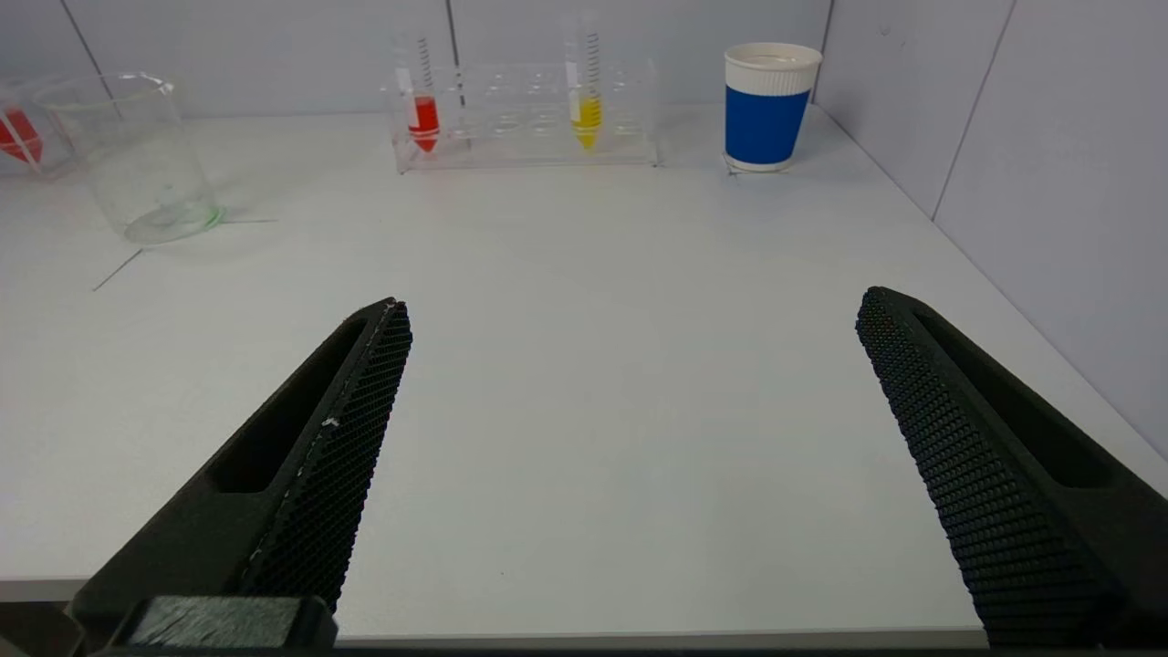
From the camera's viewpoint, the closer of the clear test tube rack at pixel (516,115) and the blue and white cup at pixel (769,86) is the blue and white cup.
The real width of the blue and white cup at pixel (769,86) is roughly 0.063 meters.
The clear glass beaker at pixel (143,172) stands 0.103 meters high.
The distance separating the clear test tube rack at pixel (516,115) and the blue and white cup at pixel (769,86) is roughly 0.269 meters.
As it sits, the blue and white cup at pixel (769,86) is 0.090 meters tall.
